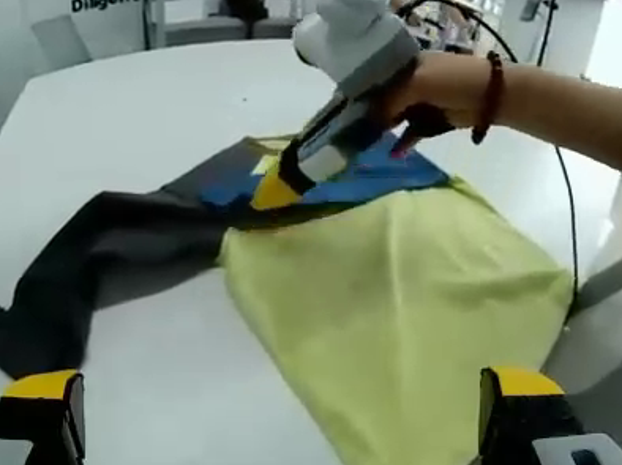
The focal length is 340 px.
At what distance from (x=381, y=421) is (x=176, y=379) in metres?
0.143

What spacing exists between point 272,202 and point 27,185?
1.123 ft

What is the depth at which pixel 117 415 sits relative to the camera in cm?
17.0

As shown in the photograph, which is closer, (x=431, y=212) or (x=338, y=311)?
(x=338, y=311)

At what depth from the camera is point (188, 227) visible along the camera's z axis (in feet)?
0.986

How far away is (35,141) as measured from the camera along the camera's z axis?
1.321 feet

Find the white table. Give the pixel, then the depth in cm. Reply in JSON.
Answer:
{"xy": [136, 101], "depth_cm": 53.2}

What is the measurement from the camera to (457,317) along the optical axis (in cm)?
26.9

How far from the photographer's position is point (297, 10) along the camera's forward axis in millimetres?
2096

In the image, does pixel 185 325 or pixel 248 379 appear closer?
pixel 248 379

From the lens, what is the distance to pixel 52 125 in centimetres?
44.6

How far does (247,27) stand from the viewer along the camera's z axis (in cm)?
190.6

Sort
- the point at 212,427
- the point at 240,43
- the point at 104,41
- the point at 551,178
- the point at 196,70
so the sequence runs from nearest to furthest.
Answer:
the point at 212,427 < the point at 551,178 < the point at 196,70 < the point at 240,43 < the point at 104,41

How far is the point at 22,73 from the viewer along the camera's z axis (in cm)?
116.5

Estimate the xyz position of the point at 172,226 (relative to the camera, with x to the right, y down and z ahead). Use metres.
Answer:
(-0.130, -0.006, 0.298)

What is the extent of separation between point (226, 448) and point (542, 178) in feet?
2.171

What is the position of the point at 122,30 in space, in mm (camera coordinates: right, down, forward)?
(-1390, -1528, 1884)

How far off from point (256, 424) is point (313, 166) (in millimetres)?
183

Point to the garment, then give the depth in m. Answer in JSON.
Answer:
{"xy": [389, 289], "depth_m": 0.285}
